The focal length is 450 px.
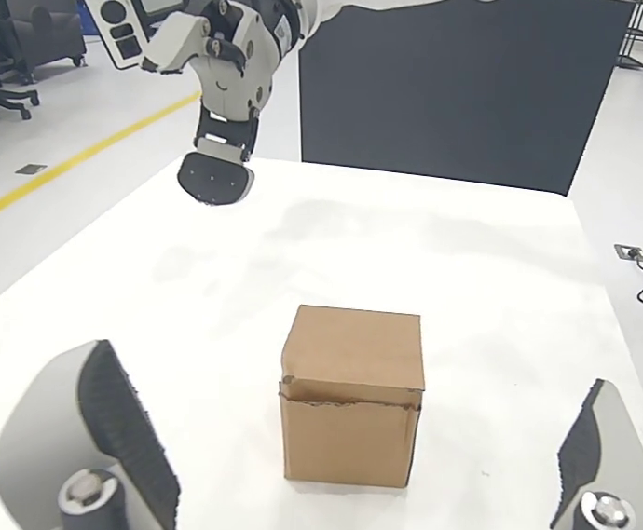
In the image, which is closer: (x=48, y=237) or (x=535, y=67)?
(x=535, y=67)

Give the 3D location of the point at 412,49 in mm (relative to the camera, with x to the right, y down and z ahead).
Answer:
(212, -493, 1124)

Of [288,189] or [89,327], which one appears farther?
[288,189]

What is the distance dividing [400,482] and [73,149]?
3.033m

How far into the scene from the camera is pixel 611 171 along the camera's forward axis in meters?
2.797

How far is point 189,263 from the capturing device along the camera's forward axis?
49.9 cm

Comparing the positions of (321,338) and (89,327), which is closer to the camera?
(321,338)

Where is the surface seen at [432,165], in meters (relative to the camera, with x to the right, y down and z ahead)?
(0.296, -0.260, 1.234)

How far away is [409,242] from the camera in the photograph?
53.2 cm

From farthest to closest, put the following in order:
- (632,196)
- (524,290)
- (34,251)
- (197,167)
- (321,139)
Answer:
(632,196) → (34,251) → (321,139) → (524,290) → (197,167)

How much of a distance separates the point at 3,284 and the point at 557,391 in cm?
185.3

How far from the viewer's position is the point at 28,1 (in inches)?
150.97

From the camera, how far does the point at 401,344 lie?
244 millimetres

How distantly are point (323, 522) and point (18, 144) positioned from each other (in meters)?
3.297

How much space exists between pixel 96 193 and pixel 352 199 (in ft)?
6.565

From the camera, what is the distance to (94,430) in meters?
0.084

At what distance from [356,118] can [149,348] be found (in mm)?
990

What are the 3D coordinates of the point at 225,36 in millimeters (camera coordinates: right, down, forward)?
(-67, -157, 349)

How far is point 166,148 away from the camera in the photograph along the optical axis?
2.809 meters

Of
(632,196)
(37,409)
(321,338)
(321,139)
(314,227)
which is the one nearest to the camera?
(37,409)

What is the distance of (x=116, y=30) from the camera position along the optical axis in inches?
14.90

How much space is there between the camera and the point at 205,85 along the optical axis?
0.376 meters

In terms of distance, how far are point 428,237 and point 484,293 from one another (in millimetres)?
121
